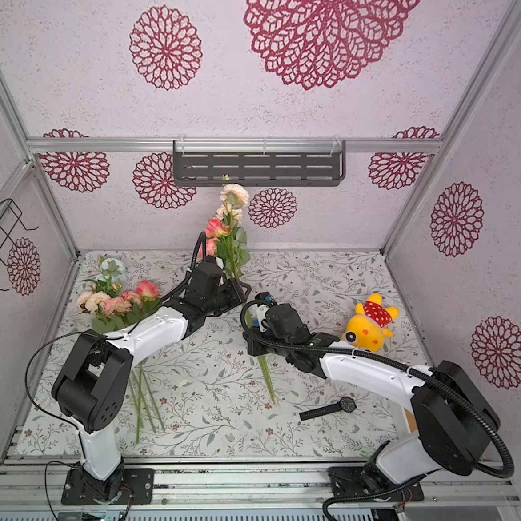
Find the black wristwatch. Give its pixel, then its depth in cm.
(347, 404), 87.3 cm
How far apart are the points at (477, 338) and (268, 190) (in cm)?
72.2
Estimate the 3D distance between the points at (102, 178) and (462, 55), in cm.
100.8
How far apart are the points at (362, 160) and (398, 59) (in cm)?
26.5
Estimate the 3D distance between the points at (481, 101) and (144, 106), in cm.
86.5
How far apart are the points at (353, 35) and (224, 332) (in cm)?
82.2
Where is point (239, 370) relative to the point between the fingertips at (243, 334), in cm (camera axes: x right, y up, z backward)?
-0.7, -11.3, -5.3
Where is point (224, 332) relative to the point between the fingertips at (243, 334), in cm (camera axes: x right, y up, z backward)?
-4.9, -1.6, -13.9
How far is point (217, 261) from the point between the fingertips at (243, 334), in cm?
20.7
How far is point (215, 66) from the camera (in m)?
0.81
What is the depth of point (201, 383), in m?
0.92
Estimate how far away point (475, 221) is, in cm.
87.2
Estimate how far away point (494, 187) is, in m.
0.81
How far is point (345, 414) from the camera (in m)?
0.86
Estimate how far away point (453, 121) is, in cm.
89.1
